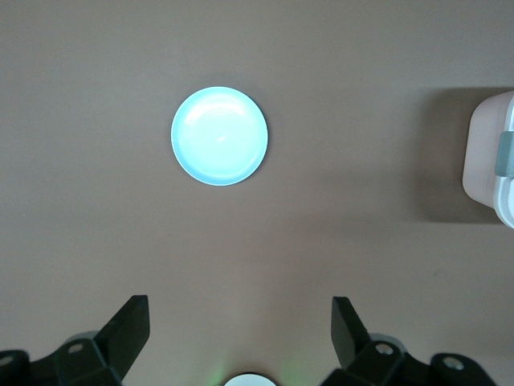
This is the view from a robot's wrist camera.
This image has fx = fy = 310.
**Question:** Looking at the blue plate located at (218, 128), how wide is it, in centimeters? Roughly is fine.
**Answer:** 19 centimeters

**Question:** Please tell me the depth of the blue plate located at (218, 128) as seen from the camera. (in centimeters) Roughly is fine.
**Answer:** 60 centimeters

